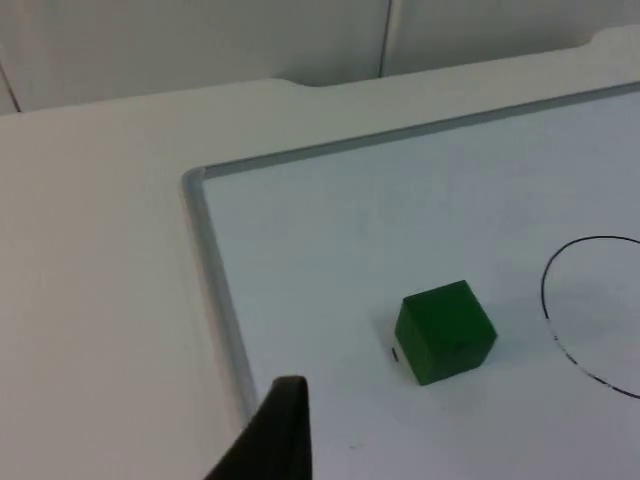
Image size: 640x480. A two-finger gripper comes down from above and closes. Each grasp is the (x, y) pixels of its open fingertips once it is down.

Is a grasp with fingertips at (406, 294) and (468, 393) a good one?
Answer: Yes

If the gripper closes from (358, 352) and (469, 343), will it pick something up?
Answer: No

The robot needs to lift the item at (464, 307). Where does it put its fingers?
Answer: [[413, 291], [482, 389]]

